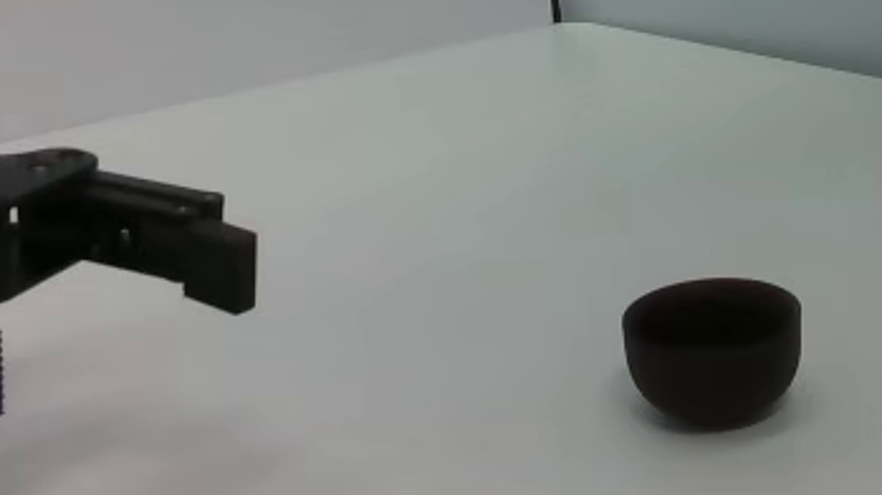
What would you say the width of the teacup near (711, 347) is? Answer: 4.9cm.
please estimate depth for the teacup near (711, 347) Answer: 45.5cm.
